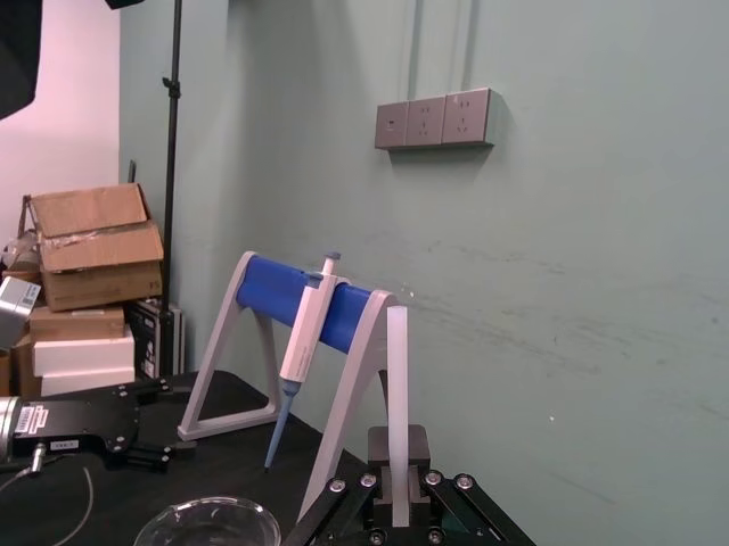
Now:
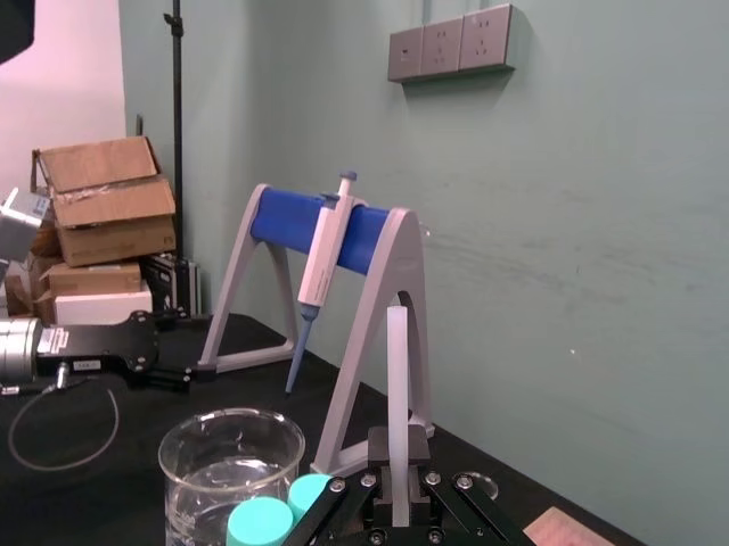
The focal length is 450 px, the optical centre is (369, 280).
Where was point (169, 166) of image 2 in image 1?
[159, 212]
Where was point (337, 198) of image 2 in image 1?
[321, 277]
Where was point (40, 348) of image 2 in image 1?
[18, 428]
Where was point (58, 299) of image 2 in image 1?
[37, 345]
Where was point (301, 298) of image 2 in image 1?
[283, 374]
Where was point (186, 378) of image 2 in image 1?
[164, 458]
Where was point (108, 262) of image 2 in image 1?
[92, 306]
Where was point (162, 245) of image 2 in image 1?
[148, 290]
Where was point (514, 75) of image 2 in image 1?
[493, 151]
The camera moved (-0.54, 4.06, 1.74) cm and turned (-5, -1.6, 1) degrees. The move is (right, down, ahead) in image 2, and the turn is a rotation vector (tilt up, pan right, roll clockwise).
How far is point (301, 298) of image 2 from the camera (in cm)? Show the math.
Same point in image 1: (283, 374)
Lens distortion: small
With the camera's turn undone = (283, 374) rotated by (5, 1.6, -1) degrees = (298, 335)
Parallax in y = 335 − 298 = 37 px
Pixels from centre = 335 − 280 = 55 px
Depth = (focal length × move down − pixels from centre × move ahead) ÷ parallax = (450 × 4.06 − 55 × 1.74) ÷ 37 = (1827 − 95.7) ÷ 37 = 1731.3 ÷ 37 = 46.8 cm
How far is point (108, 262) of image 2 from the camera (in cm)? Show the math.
Same point in image 1: (92, 306)
Lens distortion: small
With the camera's turn undone = (92, 306) rotated by (5, 1.6, -1) degrees = (110, 271)
Parallax in y = 271 − 262 = 9 px, too small to triangulate
Estimated depth ≈ 173.6 cm
